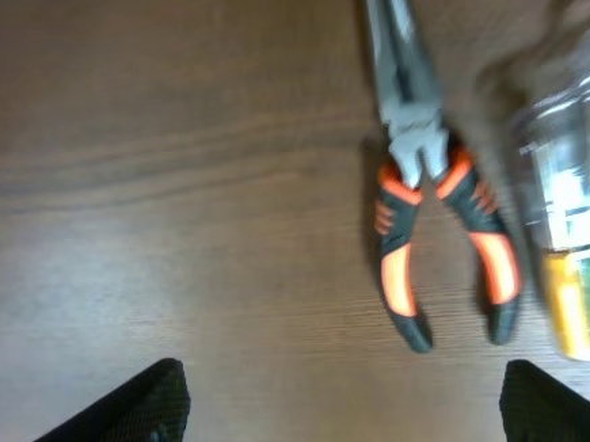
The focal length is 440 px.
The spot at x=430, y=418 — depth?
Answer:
9.6 inches.
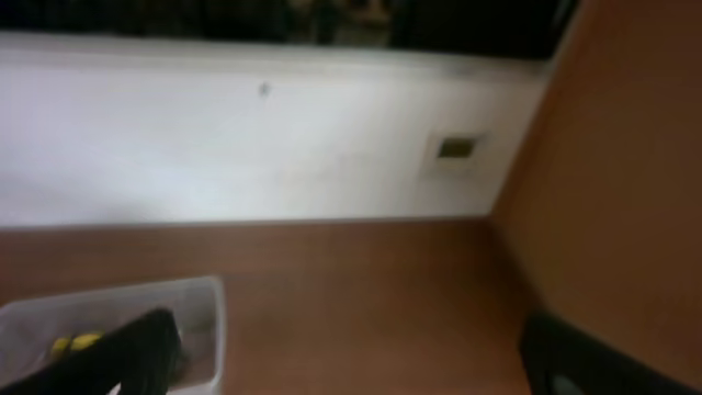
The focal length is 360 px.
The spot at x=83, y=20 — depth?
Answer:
20.9 inches.
